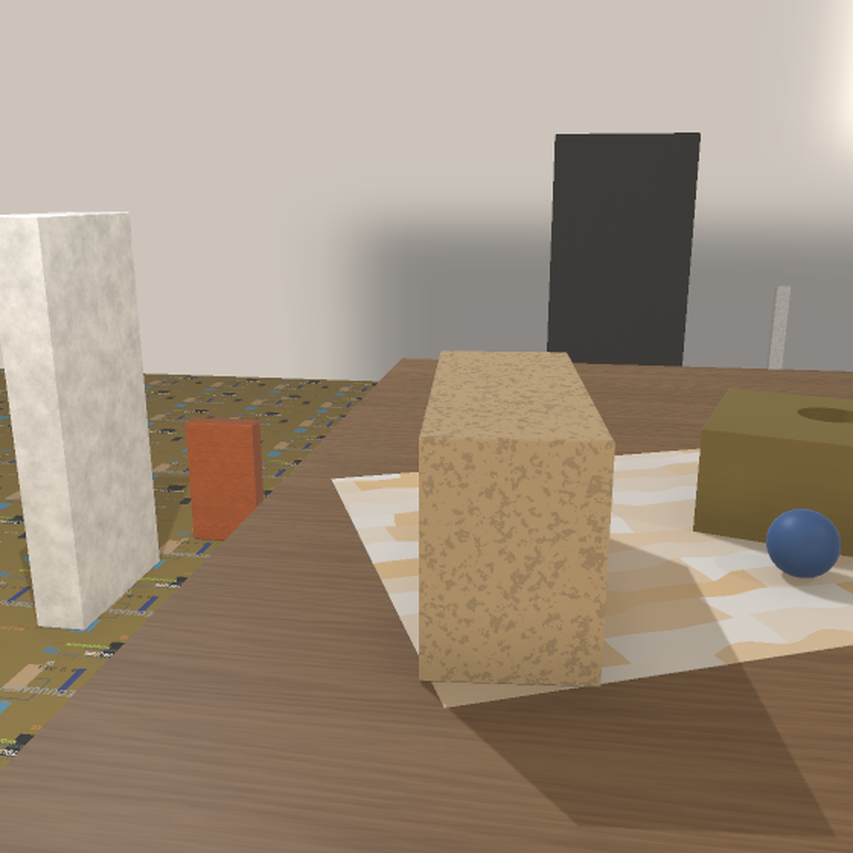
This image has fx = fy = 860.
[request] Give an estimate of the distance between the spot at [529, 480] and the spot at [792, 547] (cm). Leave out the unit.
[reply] 20.5
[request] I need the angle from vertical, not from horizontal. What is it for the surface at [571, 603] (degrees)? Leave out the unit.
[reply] 0
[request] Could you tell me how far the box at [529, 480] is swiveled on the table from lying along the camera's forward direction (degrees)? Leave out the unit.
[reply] 4
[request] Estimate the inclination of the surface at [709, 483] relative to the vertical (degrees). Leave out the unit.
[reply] 0
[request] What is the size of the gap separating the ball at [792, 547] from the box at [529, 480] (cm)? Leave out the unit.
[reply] 11.2
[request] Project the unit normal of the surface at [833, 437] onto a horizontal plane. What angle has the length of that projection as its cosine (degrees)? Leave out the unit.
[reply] 88
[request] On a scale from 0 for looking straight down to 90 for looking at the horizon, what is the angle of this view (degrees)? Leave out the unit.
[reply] 75
